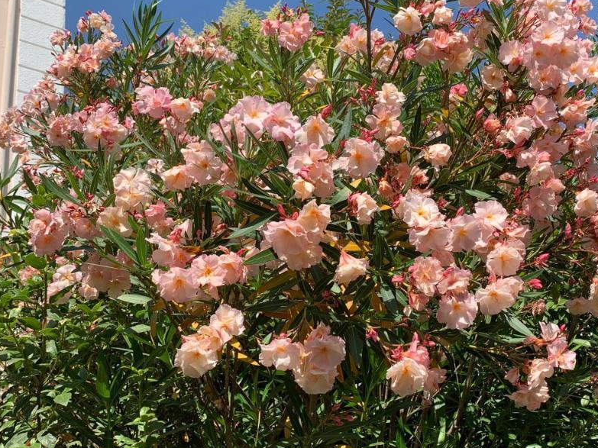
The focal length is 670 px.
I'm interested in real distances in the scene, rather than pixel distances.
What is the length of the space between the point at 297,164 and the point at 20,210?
148cm

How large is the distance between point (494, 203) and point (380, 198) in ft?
1.03

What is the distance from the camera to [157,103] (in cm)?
213

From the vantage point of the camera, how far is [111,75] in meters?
3.27

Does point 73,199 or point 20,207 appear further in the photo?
point 20,207

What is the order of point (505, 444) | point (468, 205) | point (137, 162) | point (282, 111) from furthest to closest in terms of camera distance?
point (505, 444) → point (137, 162) → point (468, 205) → point (282, 111)

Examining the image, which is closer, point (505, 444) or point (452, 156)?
point (452, 156)

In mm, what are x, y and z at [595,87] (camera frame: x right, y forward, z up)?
(1146, 2493, 528)

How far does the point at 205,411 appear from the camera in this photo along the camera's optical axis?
2086 mm

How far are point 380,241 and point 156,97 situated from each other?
890 millimetres

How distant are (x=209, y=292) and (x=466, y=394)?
1.21 meters

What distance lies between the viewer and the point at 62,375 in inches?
83.5

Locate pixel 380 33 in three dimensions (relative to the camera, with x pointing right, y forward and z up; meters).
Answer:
(0.29, 2.37, 0.69)

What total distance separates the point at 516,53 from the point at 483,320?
0.85m

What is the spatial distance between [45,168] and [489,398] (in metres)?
2.53

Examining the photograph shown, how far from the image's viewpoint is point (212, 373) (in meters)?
2.14

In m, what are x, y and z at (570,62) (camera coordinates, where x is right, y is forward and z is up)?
(0.84, 2.00, 0.50)

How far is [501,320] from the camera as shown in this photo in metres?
2.01

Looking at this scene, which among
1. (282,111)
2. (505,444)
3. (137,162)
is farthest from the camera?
(505,444)

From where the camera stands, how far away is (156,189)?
2000mm

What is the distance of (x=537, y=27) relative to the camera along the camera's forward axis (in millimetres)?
2035

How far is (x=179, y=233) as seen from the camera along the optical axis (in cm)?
173

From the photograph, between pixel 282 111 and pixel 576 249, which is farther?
pixel 576 249
